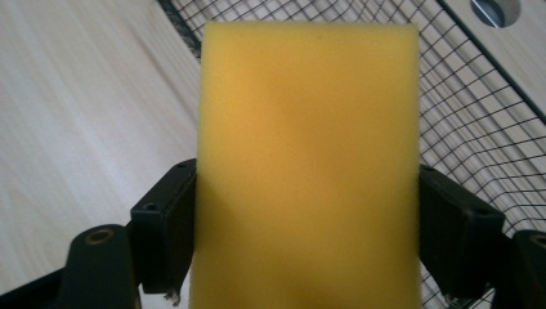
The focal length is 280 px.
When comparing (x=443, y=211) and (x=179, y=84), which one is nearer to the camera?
(x=443, y=211)

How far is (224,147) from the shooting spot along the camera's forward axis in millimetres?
82

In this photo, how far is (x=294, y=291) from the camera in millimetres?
80

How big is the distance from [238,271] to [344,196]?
37 millimetres

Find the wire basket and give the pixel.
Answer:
(475, 121)

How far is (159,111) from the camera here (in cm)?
23.9

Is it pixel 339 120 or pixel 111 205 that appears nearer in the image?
pixel 339 120

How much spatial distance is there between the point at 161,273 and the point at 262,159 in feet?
0.129

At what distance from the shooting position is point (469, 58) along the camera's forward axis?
0.833ft

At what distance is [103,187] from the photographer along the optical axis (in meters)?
0.227

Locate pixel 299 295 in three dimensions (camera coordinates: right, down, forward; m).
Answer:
(0.008, 0.040, 0.080)

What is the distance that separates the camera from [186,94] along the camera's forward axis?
0.242m

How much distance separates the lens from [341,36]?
83 mm

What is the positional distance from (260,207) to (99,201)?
0.200 m

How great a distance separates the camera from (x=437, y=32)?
0.253 metres

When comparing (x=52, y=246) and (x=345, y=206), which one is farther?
(x=52, y=246)

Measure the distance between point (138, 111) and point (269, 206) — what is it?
0.659 feet

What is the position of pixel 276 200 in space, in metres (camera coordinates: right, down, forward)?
(0.001, 0.013, 0.081)
